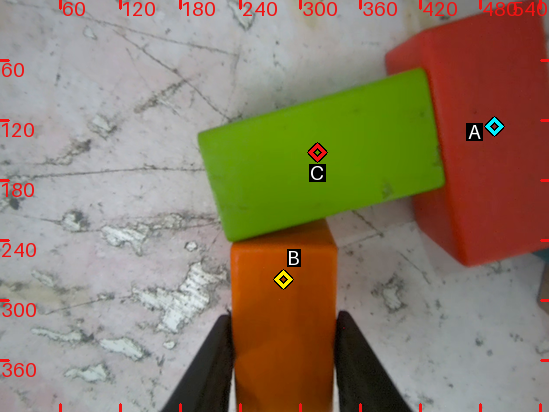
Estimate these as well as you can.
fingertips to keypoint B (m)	0.026
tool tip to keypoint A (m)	0.083
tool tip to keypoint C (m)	0.058
